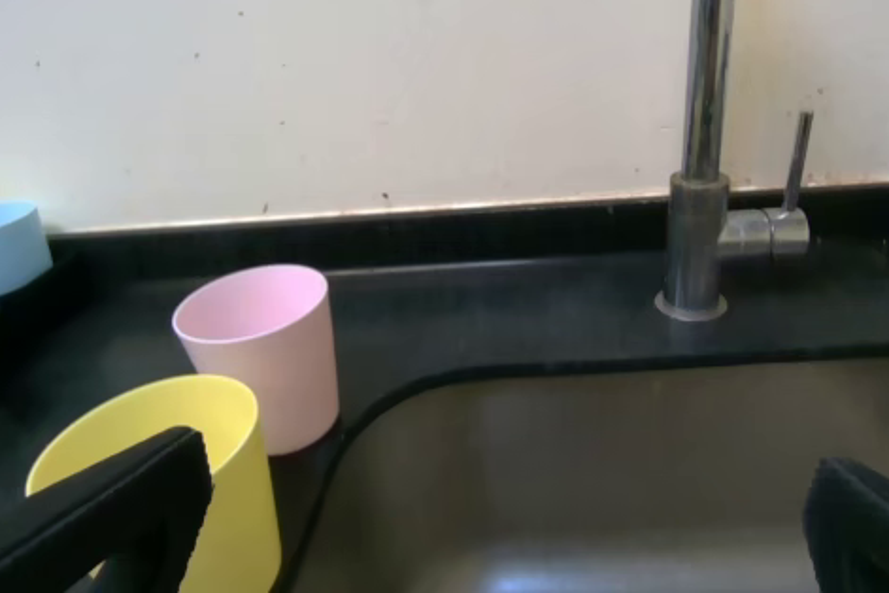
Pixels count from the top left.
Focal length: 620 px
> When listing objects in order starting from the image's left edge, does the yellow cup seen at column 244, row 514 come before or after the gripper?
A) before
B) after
A
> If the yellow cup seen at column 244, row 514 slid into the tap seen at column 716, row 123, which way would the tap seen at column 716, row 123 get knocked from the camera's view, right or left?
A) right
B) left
A
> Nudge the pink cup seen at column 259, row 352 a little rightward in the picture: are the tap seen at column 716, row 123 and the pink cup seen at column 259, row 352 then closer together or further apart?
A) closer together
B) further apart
A
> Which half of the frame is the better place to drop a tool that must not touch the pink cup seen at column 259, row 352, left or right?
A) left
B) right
B
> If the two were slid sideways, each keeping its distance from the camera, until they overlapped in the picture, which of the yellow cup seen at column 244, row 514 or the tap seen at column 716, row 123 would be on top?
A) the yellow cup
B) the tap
A
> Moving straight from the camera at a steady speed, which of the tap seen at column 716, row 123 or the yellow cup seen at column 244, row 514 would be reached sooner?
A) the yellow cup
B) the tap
A
